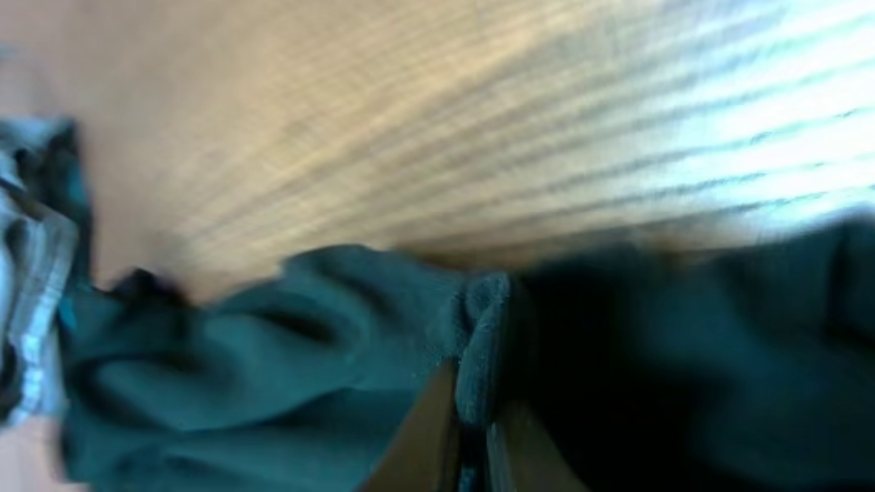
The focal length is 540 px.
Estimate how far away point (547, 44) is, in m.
0.184
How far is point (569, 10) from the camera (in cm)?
17.8
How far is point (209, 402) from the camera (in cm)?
27.3
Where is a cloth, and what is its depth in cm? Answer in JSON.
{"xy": [12, 197], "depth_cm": 48.3}
